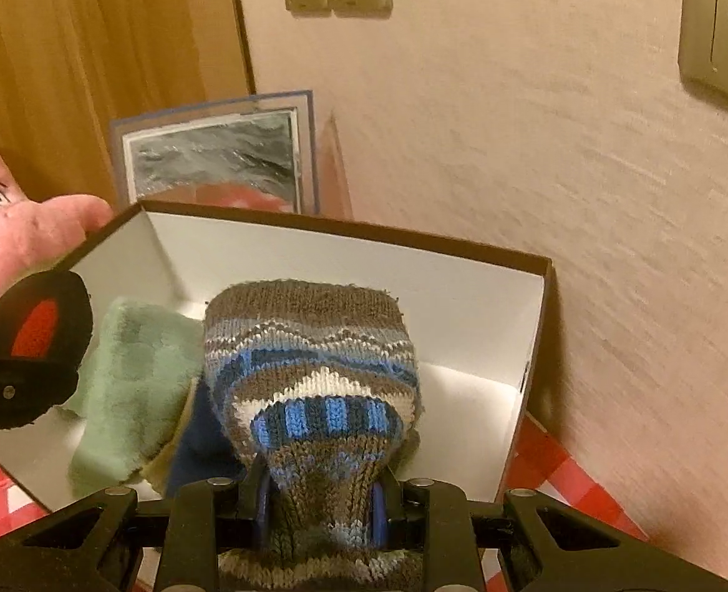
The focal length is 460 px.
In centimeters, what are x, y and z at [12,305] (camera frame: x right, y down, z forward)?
(-16.8, -0.1, 17.9)

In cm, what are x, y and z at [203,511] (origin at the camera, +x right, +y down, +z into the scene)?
(-2.9, 3.9, 7.5)

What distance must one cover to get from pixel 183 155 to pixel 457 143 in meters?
0.268

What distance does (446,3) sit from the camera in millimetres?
245

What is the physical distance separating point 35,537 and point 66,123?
1.763 ft

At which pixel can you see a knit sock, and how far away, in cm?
(314, 368), 13.2 cm

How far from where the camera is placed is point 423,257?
291 millimetres

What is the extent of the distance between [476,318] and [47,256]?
394 mm

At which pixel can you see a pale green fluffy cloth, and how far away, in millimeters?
(133,381), 295 millimeters

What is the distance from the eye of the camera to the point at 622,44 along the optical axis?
166mm

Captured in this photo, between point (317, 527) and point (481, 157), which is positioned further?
point (481, 157)

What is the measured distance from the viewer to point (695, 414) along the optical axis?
0.195m

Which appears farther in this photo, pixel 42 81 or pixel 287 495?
pixel 42 81

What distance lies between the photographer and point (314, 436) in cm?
11.3

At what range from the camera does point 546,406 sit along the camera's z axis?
0.306m

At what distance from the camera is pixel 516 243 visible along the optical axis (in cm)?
28.6

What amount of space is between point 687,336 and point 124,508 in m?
0.239

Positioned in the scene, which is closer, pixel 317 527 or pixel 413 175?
pixel 317 527

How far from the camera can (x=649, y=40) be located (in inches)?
6.03
